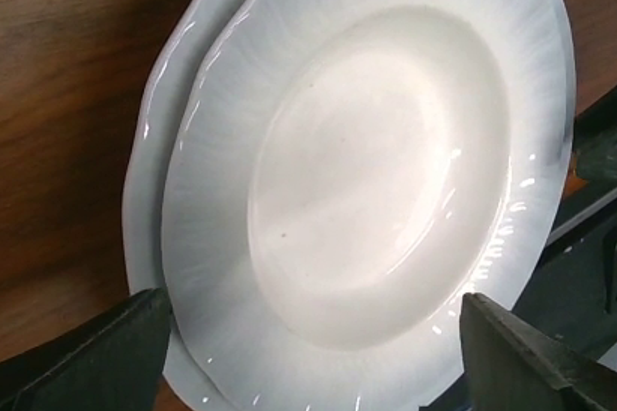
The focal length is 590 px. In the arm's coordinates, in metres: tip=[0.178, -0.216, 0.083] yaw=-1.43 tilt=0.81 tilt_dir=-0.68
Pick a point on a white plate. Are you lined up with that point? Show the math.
White plate: at (371, 156)
Spot straight below the gripper: (248, 261)
Gap right in the image ~ 0.067 m
Gap up in the image ~ 0.018 m
Image right, in the arm's axes = (cos(yaw), sin(yaw)) = (cos(-1.43), sin(-1.43)) = (0.140, -0.990)
Image up, in the arm's axes = (-sin(yaw), cos(yaw)) = (0.990, 0.140)
Move = gap right * image right + gap up * image up = 0.067 * (0.140, -0.990) + 0.018 * (0.990, 0.140) = (0.027, -0.064) m
New position = tip + move = (0.178, -0.216) + (0.027, -0.064) = (0.205, -0.280) m
Distance to move = sqrt(0.027**2 + (-0.064)**2) = 0.069 m
Lined up (within 0.02 m)? 0.069 >= 0.02, so no
